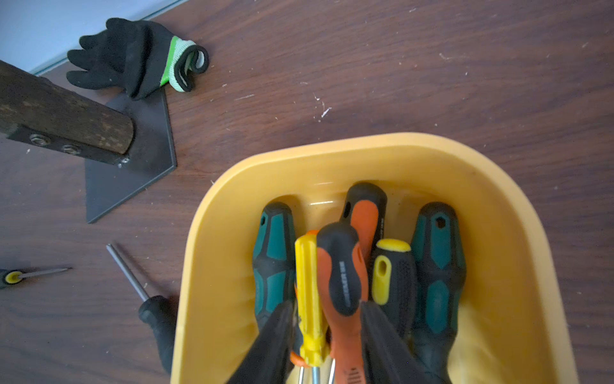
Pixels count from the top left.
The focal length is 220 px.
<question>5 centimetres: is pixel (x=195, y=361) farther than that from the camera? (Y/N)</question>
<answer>Y</answer>
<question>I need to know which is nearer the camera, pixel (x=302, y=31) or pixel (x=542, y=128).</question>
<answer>Pixel (x=542, y=128)</answer>
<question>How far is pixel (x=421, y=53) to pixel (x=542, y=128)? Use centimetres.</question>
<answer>Approx. 9.6 centimetres</answer>
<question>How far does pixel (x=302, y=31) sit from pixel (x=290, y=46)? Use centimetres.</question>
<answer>Approx. 1.7 centimetres</answer>
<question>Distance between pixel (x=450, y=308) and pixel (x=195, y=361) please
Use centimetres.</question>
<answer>Approx. 13.7 centimetres</answer>
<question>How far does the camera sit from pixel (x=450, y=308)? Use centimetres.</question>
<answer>Approx. 11.1 centimetres</answer>
